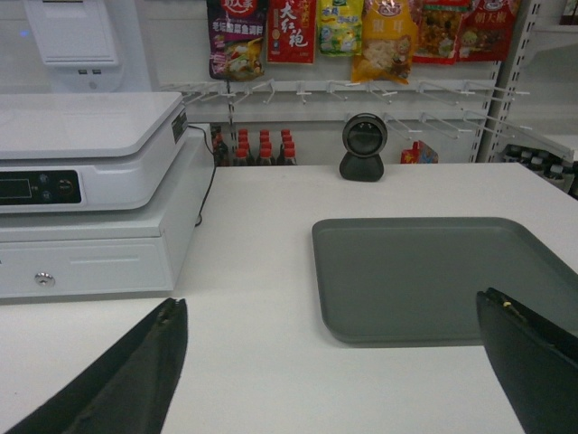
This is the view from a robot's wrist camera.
The tray at column 400, row 280: how far in front of the fingers, along the direction the hand points?
a. 302 mm b. 644 mm c. 142 mm
a. 302 mm
I need to line up with the tray at column 400, row 280. How far sideways?
a. 130 mm to the left b. 130 mm to the right
b. 130 mm to the right
